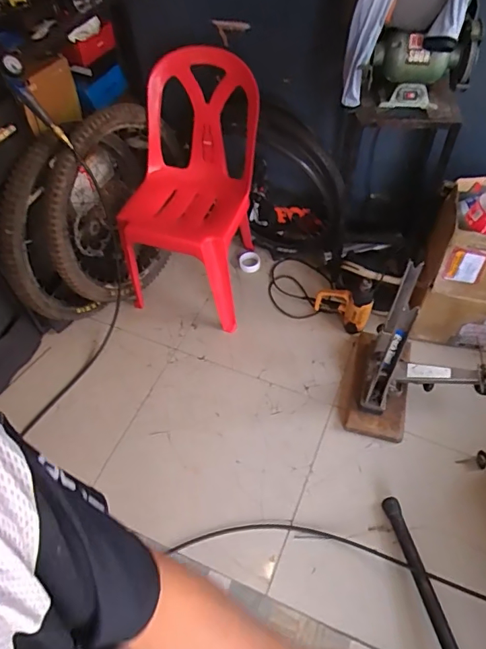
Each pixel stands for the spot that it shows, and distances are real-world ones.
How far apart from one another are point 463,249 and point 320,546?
927 millimetres

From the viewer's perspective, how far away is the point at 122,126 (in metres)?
1.503

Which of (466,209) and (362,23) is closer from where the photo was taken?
(362,23)

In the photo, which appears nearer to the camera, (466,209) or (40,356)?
(466,209)

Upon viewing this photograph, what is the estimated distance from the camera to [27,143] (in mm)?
1330

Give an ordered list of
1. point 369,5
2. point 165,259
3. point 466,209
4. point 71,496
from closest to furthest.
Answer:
point 71,496 < point 369,5 < point 466,209 < point 165,259

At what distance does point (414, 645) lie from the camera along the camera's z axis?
1.146 m

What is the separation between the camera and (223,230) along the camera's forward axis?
1523mm

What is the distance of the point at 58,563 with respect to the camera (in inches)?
11.64

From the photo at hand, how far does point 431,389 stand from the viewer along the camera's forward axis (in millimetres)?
1476

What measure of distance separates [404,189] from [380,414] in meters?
0.780

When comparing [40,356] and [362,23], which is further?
[40,356]

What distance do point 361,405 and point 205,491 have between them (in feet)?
1.791

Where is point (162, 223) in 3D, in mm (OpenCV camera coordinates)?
(-268, -337, 1582)

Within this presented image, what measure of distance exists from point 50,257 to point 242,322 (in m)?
0.709

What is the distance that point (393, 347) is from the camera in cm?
128.9

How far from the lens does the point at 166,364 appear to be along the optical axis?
1688mm

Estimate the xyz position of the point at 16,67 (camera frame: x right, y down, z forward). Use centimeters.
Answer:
(-58.4, -66.1, 121.9)

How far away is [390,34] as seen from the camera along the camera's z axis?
1184mm

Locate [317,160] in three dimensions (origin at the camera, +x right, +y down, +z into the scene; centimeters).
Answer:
(25.9, -57.0, 163.8)

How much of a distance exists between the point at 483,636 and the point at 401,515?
1.032 ft

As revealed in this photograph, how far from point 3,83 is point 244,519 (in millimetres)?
1350

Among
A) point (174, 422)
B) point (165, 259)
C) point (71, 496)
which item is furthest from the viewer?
point (165, 259)
